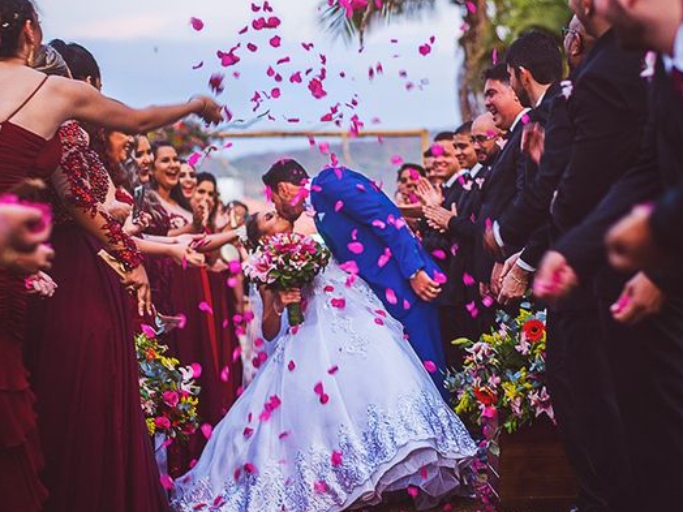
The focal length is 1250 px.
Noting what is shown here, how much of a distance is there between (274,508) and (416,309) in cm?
160

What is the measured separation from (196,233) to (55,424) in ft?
15.8

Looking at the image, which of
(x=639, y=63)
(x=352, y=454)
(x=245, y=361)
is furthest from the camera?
(x=245, y=361)

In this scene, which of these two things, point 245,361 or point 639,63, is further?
point 245,361

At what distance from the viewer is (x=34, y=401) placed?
4737 millimetres

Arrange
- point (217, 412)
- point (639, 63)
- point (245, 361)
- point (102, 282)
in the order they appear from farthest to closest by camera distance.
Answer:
point (245, 361) → point (217, 412) → point (102, 282) → point (639, 63)

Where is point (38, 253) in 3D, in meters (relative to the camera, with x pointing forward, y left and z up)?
(3.02, 0.73, 0.01)

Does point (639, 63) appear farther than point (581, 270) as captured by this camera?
Yes

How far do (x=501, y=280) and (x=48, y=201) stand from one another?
251 cm

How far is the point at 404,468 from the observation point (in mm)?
6714

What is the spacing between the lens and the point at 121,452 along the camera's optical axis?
5006 mm

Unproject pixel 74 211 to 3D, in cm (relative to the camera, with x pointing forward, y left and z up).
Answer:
(495, 105, 18)

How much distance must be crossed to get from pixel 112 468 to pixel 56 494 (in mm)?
234

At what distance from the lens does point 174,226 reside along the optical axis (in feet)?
32.5

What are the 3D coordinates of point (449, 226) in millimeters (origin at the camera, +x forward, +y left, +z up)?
(8516, -735, 205)

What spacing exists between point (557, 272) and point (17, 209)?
4.69 ft

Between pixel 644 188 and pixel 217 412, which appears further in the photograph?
pixel 217 412

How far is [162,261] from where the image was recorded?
9.53m

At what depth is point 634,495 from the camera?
13.9ft

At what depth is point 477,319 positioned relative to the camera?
870 cm

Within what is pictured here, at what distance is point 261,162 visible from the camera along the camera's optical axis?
1485 centimetres

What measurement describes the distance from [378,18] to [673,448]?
21192 mm

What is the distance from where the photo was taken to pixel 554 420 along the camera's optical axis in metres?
6.25
